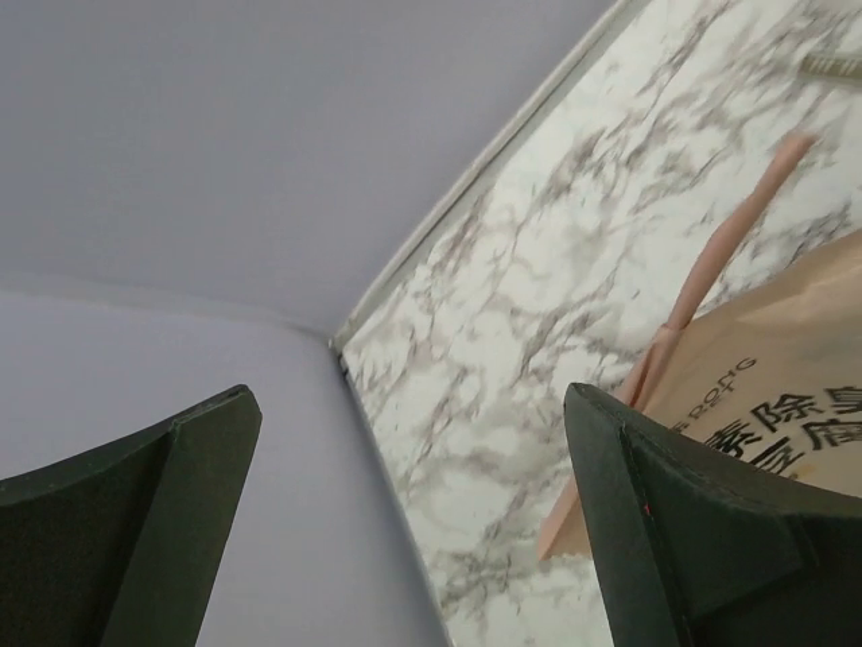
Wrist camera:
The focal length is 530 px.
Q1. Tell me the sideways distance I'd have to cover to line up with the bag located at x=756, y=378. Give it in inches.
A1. right by 5.1 inches

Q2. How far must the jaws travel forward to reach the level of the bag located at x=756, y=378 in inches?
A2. 1.3 inches

